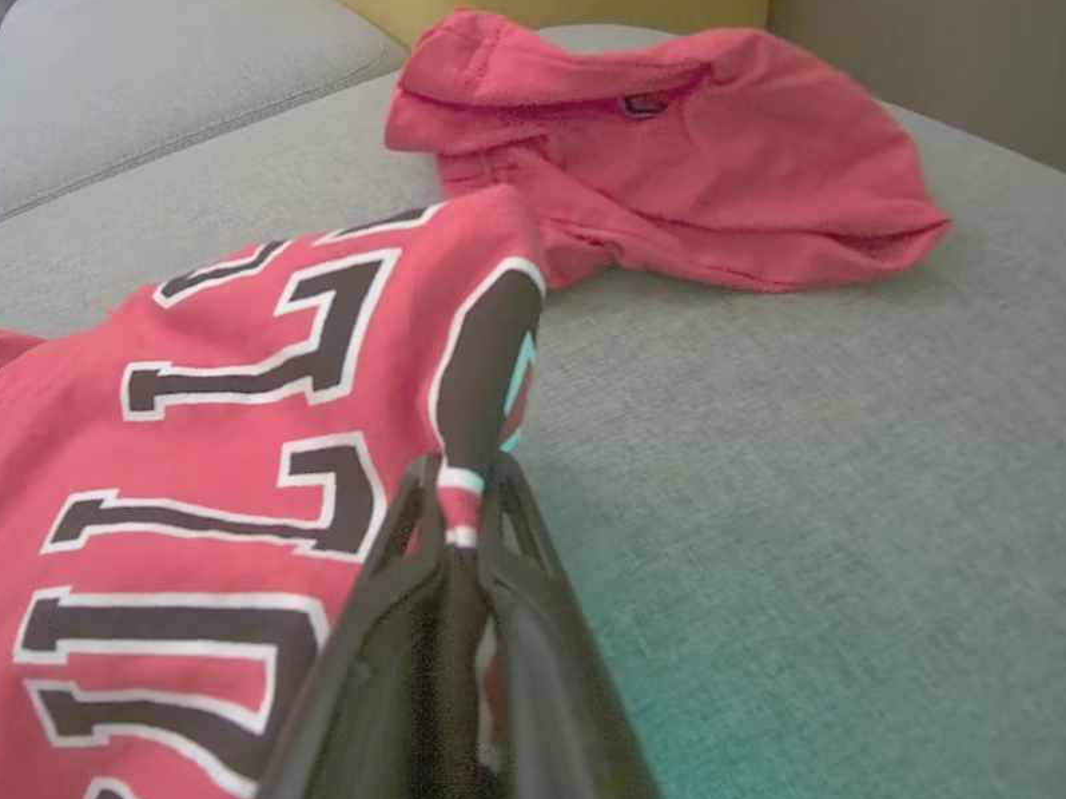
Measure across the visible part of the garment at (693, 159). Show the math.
True size: about 15.6 cm
Edge pixels: (387, 138), (922, 176)
Size in the image = sqrt((922 - 387)^2 + (176 - 138)^2) = 536 px
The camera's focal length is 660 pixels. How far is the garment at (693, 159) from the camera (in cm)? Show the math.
Depth = focal length * true size / size in the image = 660 * 15.6 / 536 = 19.2 cm
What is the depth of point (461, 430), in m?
0.097
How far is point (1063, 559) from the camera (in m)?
0.130
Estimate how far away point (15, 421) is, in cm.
15.1
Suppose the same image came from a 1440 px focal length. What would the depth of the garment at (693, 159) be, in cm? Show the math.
Depth = focal length * true size / size in the image = 1440 * 15.6 / 536 = 41.9 cm
